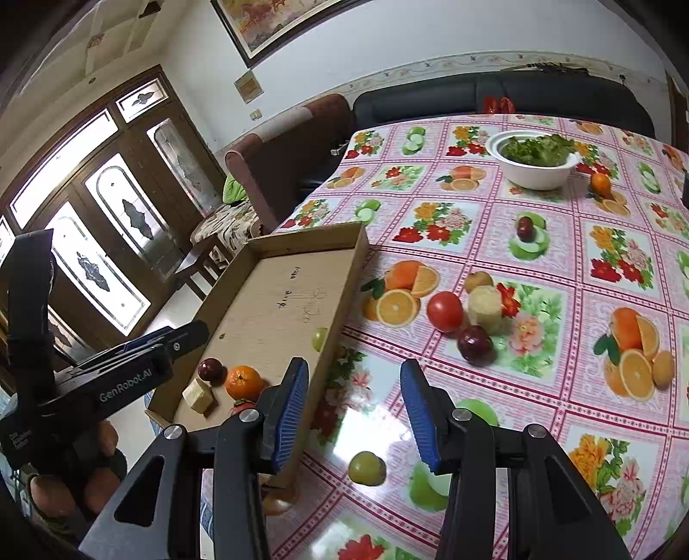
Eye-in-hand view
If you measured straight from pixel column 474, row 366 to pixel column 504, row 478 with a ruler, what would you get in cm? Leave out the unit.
9.4
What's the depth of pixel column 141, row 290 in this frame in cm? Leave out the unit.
234.4
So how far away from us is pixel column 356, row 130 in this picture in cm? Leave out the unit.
147.8
